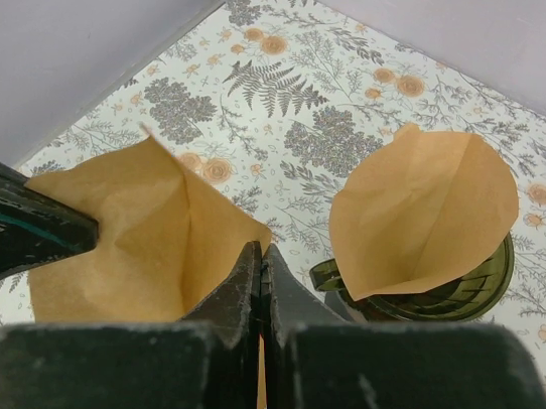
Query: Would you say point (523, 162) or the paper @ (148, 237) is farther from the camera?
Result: point (523, 162)
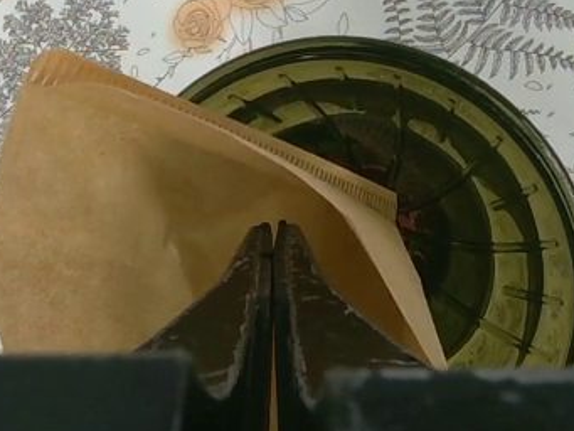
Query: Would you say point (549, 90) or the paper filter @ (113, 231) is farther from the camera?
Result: point (549, 90)
